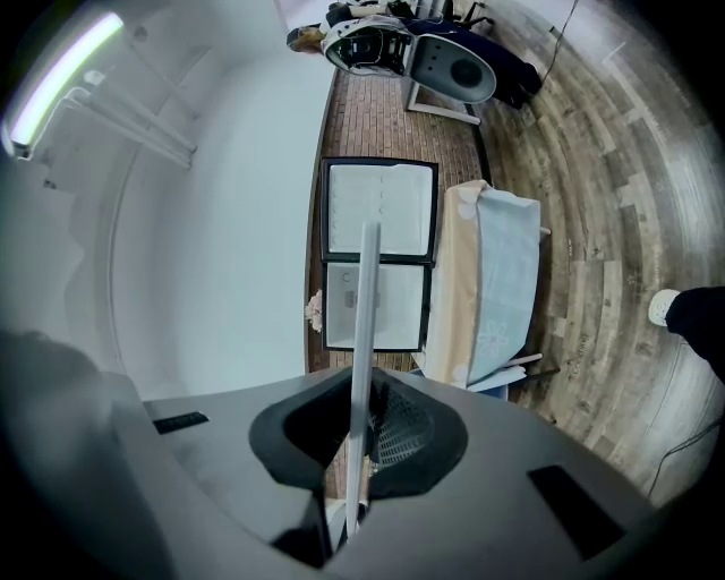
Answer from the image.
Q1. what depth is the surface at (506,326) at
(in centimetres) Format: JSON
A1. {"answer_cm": 58.9}

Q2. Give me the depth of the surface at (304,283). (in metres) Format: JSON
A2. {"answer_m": 1.078}

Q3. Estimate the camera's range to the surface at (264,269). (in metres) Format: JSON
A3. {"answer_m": 1.069}

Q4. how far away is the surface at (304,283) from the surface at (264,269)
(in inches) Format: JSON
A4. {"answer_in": 12.1}

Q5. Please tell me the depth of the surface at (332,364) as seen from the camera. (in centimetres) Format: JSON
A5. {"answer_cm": 123.8}

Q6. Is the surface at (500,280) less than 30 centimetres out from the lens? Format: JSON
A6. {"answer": false}

